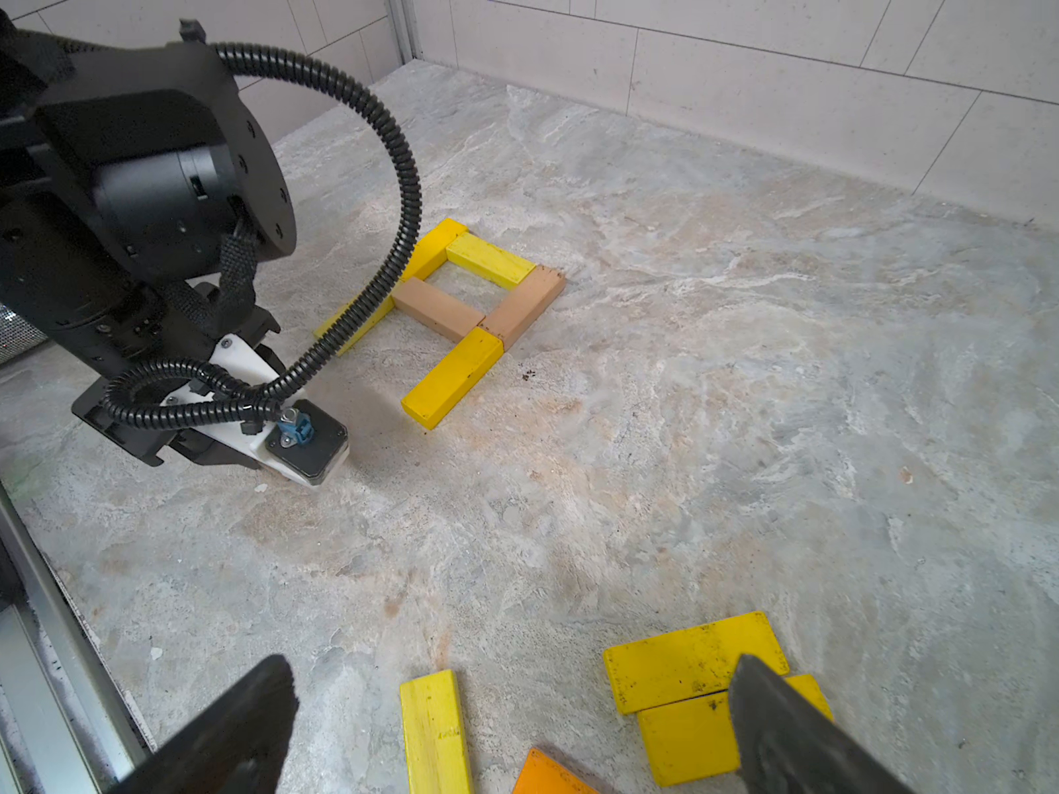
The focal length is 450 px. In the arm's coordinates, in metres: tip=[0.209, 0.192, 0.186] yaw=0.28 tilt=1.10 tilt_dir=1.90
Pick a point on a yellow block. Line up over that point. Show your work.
Yellow block: pixel (679, 665)
Spot straight below the gripper: (534, 732)
Error right in the image ≈ 0.077 m
Error up in the image ≈ 0.027 m
Image right, in the arm's axes = (cos(yaw), sin(yaw)) = (cos(0.28), sin(0.28)) = (0.961, 0.276)
Image up, in the arm's axes = (-sin(yaw), cos(yaw)) = (-0.276, 0.961)
Move = error right × image right + error up × image up = 0.077 × (0.961, 0.276) + 0.027 × (-0.276, 0.961) = (0.067, 0.047) m
New position = tip + move = (0.209, 0.192) + (0.067, 0.047) = (0.276, 0.239) m
Length of the move = √(0.067² + 0.047²) = 0.082 m
Lined up before moving (within 0.02 m)? 0.082 ≥ 0.02, so no
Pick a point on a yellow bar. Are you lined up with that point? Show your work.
Yellow bar: pixel (427, 696)
Spot straight below the gripper: (534, 732)
Error right in the image ≈ -0.057 m
Error up in the image ≈ 0.013 m
Image right, in the arm's axes = (cos(yaw), sin(yaw)) = (cos(0.28), sin(0.28)) = (0.961, 0.276)
Image up, in the arm's axes = (-sin(yaw), cos(yaw)) = (-0.276, 0.961)
Move = error right × image right + error up × image up = -0.057 × (0.961, 0.276) + 0.013 × (-0.276, 0.961) = (-0.058, -0.003) m
New position = tip + move = (0.209, 0.192) + (-0.058, -0.003) = (0.151, 0.189) m
Length of the move = √((-0.058)² + (-0.003)²) = 0.058 m
Lined up (within 0.02 m)? 0.058 ≥ 0.02, so no
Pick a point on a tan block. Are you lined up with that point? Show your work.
Tan block: pixel (529, 299)
Spot straight below the gripper: (534, 732)
Error right in the image ≈ 0.005 m
Error up in the image ≈ 0.295 m
Image right, in the arm's axes = (cos(yaw), sin(yaw)) = (cos(0.28), sin(0.28)) = (0.961, 0.276)
Image up, in the arm's axes = (-sin(yaw), cos(yaw)) = (-0.276, 0.961)
Move = error right × image right + error up × image up = 0.005 × (0.961, 0.276) + 0.295 × (-0.276, 0.961) = (-0.077, 0.285) m
New position = tip + move = (0.209, 0.192) + (-0.077, 0.285) = (0.132, 0.477) m
Length of the move = √((-0.077)² + 0.285²) = 0.295 m
Lined up (within 0.02 m)? 0.295 ≥ 0.02, so no
